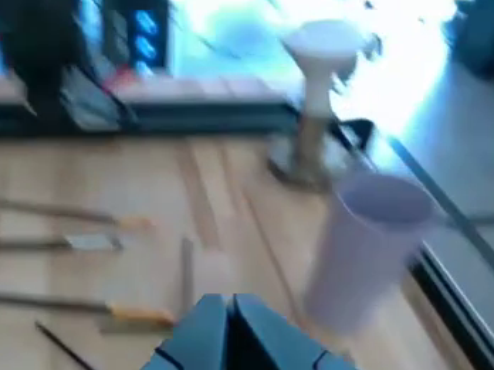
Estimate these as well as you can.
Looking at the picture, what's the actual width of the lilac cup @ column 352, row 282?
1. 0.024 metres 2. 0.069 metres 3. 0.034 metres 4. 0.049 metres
2
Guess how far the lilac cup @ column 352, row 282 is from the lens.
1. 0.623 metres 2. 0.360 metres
2
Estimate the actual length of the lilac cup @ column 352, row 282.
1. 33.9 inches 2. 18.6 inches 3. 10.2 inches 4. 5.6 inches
4
